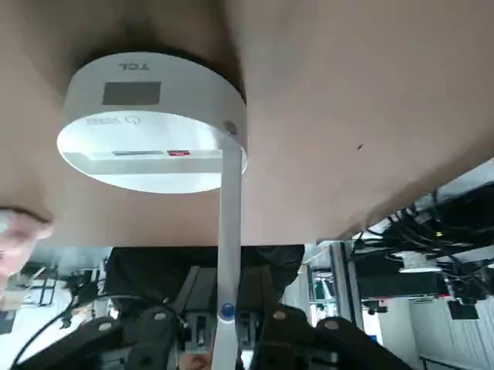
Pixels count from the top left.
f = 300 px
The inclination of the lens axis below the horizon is 23 deg.
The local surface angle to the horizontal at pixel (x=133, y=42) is 0 deg.
